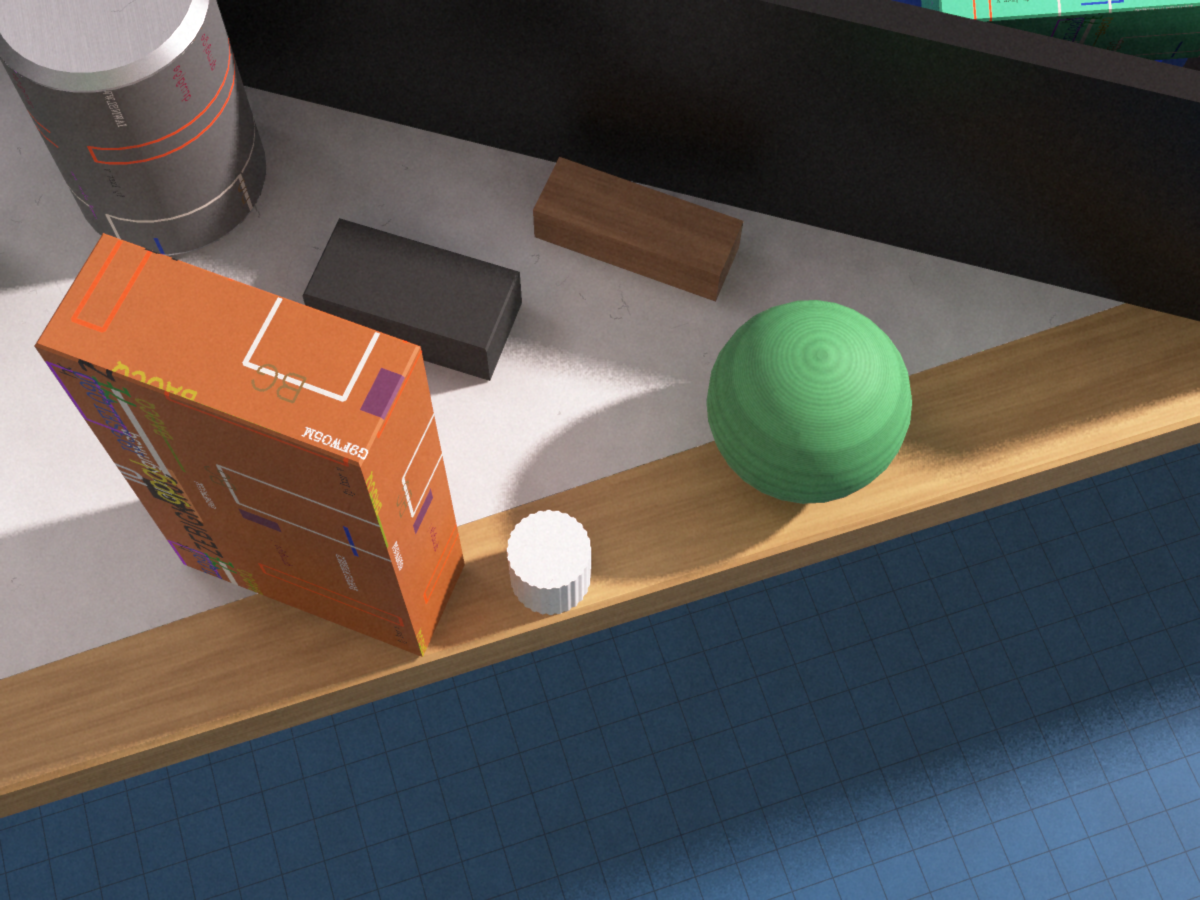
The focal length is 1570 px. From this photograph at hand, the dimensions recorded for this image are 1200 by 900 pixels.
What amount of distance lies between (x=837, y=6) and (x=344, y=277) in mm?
199

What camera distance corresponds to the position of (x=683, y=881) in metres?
1.24

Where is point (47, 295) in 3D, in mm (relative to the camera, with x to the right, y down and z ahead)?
(-210, -59, 595)

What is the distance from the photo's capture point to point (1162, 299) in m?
0.59

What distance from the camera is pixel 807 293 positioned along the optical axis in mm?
599

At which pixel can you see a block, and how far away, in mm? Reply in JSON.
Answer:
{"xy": [637, 228], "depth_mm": 587}

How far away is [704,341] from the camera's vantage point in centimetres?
59.0

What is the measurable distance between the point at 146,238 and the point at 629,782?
795 millimetres

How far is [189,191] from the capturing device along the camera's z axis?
0.57 meters

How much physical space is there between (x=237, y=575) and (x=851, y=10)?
0.28 meters

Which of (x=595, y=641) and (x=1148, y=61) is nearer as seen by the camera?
(x=1148, y=61)

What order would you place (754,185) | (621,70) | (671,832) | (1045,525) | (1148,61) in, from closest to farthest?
(1148,61) < (621,70) < (754,185) < (671,832) < (1045,525)

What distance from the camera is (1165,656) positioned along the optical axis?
132.2 centimetres

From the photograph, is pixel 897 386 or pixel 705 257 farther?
pixel 705 257

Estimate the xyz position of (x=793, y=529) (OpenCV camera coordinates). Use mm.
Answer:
(69, 28, 560)

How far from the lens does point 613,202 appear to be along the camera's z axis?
592mm

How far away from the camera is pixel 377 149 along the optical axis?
2.046ft

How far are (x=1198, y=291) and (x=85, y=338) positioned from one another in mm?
395
